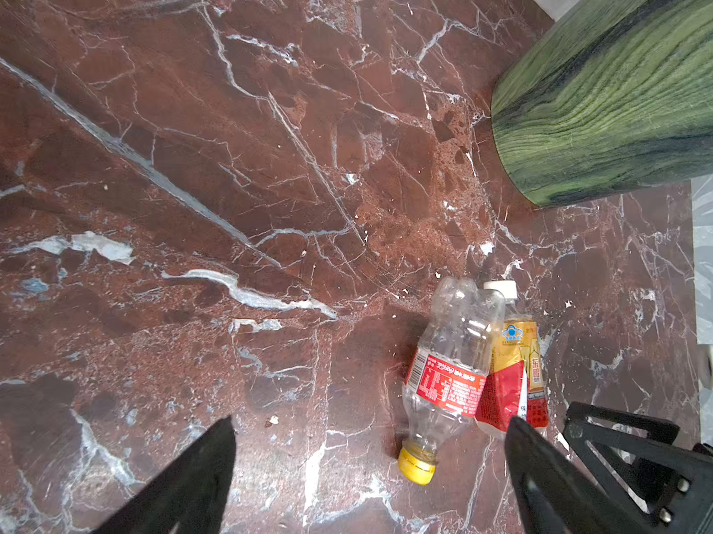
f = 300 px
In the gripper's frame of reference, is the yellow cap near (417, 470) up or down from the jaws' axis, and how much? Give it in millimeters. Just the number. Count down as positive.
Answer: 157
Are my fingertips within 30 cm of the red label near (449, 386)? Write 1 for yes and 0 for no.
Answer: 1
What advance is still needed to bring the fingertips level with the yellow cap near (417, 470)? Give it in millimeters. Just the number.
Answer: 84
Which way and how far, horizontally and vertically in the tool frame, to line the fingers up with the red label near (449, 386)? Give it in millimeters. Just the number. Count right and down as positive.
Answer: (64, 94)
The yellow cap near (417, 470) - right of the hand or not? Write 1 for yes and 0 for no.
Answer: 1
